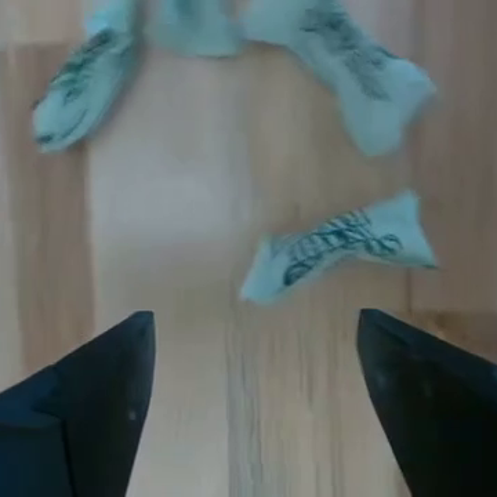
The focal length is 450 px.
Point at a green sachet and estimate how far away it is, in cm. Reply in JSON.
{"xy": [377, 235], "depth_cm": 12.3}
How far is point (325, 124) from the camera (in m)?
0.131
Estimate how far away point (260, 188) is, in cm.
13.5
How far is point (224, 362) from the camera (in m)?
0.143
